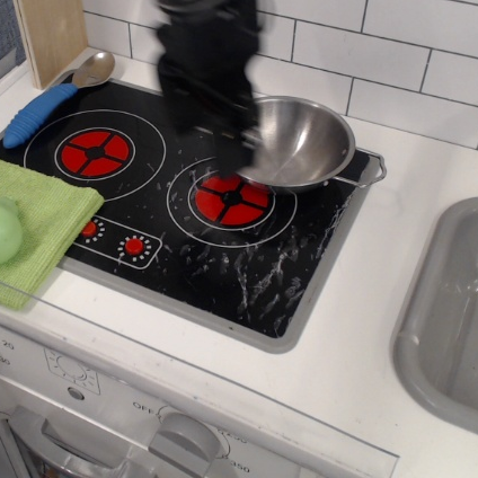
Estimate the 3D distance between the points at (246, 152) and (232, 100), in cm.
4.4
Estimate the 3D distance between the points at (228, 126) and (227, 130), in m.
0.002
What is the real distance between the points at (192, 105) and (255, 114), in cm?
7.5
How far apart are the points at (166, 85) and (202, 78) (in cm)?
5.4
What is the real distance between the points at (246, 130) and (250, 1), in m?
0.070
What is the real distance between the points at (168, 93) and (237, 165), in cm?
6.6
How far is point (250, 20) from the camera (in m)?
0.384
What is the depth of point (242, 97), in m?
0.365
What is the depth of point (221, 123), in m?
0.380
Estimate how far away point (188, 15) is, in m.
0.363
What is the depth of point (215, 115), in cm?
38.2
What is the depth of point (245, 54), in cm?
39.5
